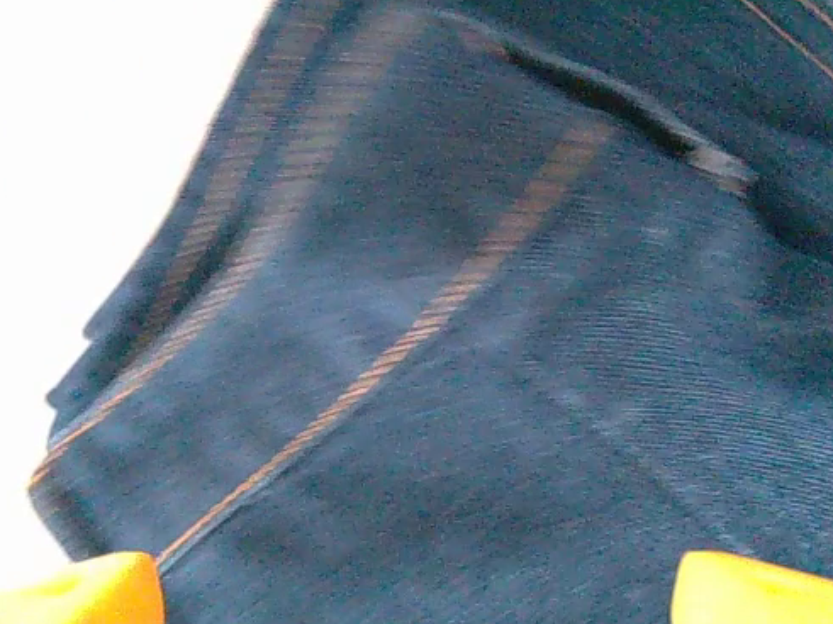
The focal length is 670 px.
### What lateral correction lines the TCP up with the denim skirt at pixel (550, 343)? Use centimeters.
Approximately 3.3 cm right.

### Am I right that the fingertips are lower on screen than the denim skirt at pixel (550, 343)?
Yes.

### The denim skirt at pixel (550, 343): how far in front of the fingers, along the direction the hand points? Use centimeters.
Roughly 7.7 cm ahead of the tips.

